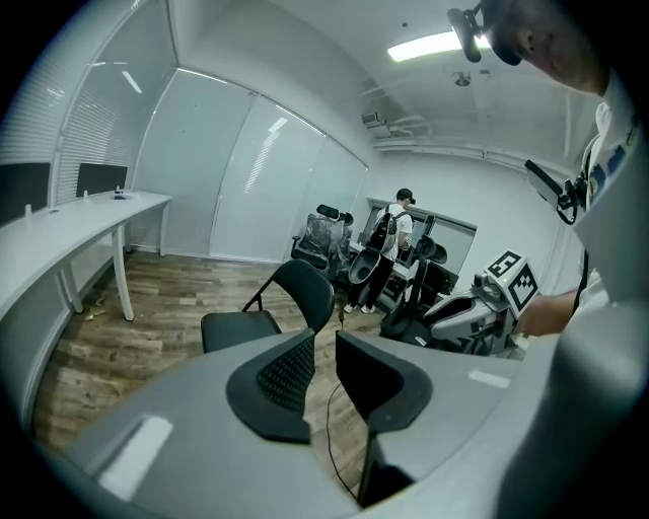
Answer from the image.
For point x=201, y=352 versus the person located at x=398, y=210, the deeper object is the person located at x=398, y=210.
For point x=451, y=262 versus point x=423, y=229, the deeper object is point x=423, y=229.
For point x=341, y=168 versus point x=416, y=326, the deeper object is point x=341, y=168.
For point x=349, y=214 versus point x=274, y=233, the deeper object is point x=274, y=233.
